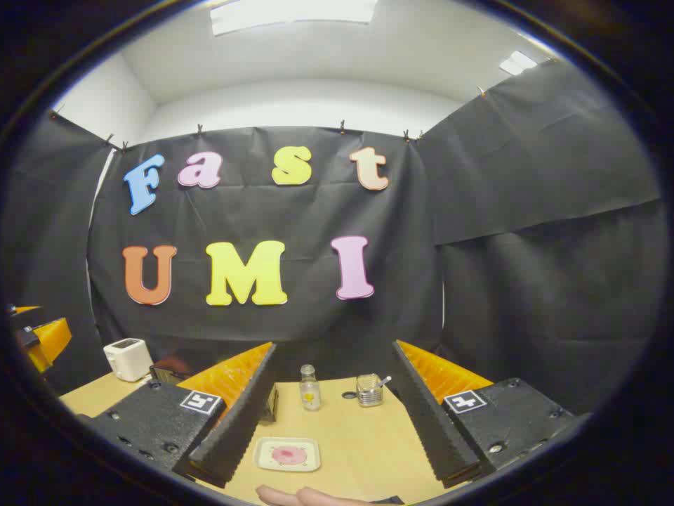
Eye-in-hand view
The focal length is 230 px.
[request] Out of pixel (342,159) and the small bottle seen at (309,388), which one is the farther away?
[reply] pixel (342,159)
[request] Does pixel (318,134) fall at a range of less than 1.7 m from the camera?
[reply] yep
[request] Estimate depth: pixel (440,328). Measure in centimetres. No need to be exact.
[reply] 102
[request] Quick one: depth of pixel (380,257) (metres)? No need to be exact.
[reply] 1.03
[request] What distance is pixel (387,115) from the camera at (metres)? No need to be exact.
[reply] 1.26
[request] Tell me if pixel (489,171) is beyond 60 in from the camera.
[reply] nope
